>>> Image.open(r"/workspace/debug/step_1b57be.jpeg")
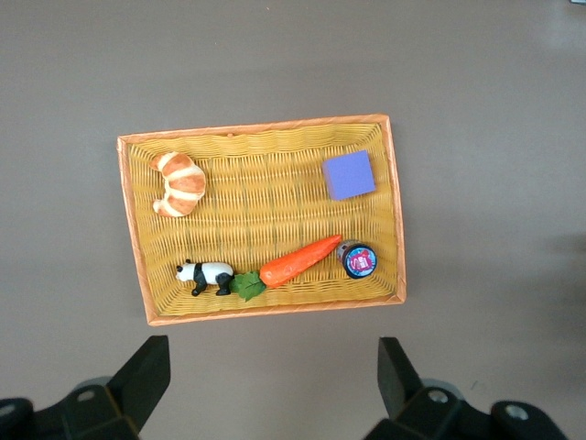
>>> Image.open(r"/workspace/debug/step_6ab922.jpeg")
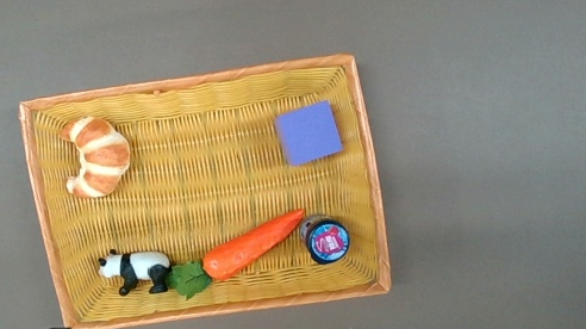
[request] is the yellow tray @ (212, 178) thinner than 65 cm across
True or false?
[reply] true
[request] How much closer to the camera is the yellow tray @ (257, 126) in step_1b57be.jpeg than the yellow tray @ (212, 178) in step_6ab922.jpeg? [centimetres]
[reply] 8.5 cm
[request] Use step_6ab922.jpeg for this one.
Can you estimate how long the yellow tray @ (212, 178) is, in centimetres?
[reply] 39.8 cm
